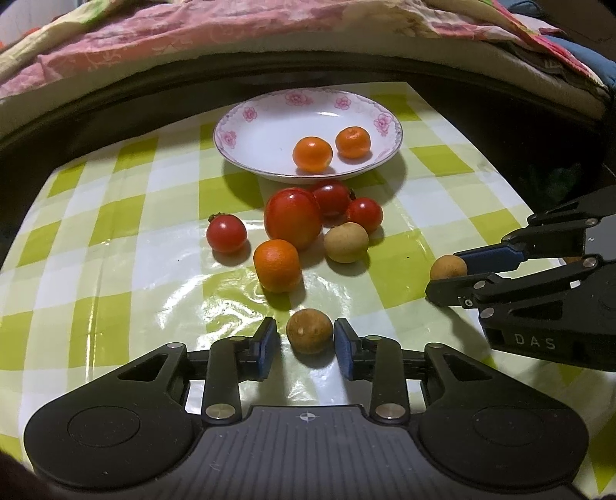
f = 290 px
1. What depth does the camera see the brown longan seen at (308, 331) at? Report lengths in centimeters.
14.0
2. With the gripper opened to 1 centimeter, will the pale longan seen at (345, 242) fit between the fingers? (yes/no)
No
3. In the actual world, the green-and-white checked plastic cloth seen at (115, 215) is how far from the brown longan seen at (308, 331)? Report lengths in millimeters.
214
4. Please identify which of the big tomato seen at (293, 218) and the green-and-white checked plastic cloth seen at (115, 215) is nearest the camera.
big tomato
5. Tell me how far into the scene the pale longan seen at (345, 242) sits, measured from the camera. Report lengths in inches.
7.2
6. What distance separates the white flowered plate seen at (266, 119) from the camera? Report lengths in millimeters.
296
